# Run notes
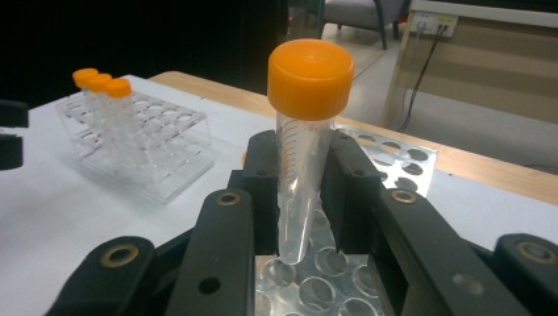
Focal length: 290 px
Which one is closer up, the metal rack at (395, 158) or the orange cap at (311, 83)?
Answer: The orange cap
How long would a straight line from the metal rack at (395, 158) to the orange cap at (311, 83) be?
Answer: 8.5in
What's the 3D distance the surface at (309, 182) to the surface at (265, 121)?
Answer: 14.3in
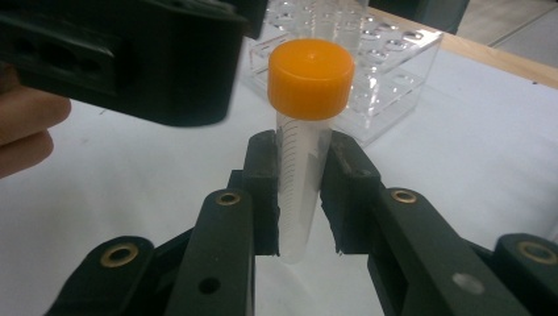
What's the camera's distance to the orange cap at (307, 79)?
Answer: 2.2in
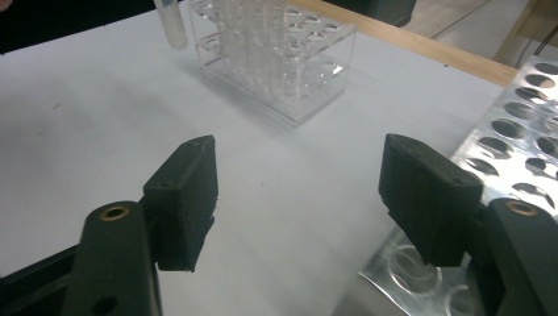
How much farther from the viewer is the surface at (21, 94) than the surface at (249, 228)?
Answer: 3.8in
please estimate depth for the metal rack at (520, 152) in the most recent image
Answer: 6.1in
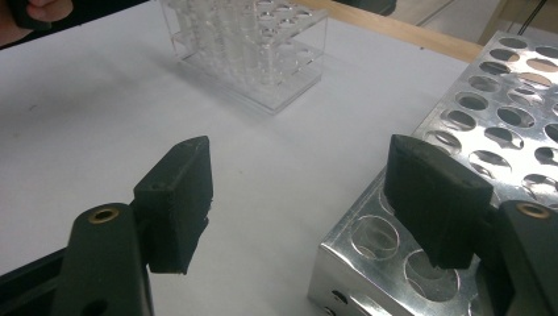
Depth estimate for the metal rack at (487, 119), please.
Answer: 6.3in
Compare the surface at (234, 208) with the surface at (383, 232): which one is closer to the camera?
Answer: The surface at (383, 232)
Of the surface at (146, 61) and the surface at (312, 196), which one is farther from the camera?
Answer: The surface at (146, 61)
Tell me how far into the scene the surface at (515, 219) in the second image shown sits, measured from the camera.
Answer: 7.5in
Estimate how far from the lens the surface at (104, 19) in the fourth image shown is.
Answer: 16.6in
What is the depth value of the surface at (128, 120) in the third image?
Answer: 10.9in
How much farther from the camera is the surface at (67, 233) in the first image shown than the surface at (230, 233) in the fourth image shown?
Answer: 2.9in
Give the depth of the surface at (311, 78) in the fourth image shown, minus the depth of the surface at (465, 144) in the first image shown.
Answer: -52.0in
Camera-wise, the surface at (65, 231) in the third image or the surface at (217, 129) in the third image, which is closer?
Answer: The surface at (65, 231) in the third image
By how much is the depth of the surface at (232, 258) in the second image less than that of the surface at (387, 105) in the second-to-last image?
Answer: 9.6in
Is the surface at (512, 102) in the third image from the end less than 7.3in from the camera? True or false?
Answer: False
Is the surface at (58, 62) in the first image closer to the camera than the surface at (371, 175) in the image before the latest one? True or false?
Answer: False
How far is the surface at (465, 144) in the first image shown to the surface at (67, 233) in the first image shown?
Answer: 73.2in
